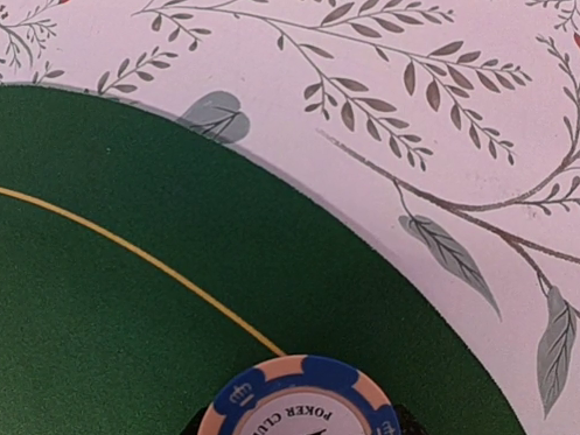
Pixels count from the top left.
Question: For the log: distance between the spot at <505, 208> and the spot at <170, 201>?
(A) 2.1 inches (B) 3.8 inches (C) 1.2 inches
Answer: B

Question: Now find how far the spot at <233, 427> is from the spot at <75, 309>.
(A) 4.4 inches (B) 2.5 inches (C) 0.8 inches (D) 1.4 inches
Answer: B

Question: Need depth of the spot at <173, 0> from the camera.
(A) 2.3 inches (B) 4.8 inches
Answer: B

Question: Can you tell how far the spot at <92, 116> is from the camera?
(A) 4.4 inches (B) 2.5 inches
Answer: A

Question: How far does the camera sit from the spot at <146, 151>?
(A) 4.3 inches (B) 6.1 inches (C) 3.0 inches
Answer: A

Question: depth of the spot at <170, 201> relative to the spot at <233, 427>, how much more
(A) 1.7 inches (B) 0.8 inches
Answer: A

